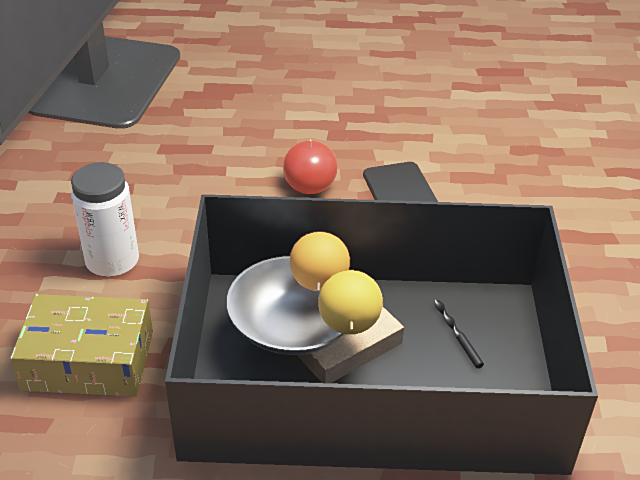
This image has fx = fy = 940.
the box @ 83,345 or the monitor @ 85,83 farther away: the monitor
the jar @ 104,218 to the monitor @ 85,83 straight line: 0.418 m
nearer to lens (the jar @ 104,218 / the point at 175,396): the point at 175,396
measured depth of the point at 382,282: 1.091 m
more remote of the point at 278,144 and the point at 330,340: the point at 278,144
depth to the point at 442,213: 1.023 m
